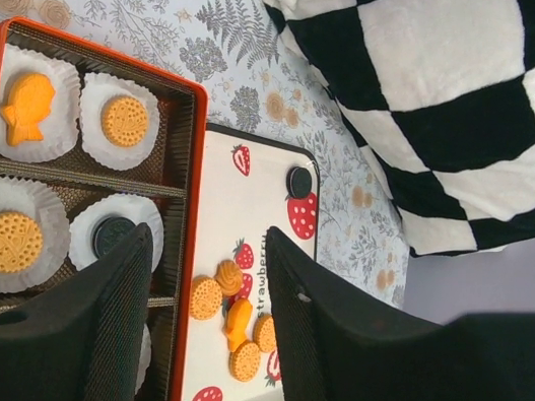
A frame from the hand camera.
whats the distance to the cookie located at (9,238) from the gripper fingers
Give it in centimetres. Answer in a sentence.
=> It measures 25.2 cm.
